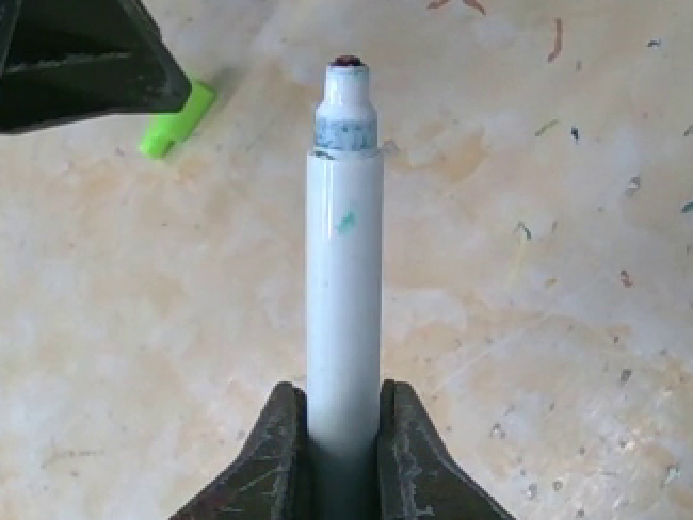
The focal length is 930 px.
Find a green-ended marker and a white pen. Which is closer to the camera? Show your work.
Green-ended marker: pixel (169, 128), depth ≈ 35.4 cm
White pen: pixel (344, 182), depth ≈ 10.5 cm
Comparison: 10.5 < 35.4
Closer: white pen
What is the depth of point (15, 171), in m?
0.402
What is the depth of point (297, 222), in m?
0.328
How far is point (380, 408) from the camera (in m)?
0.131
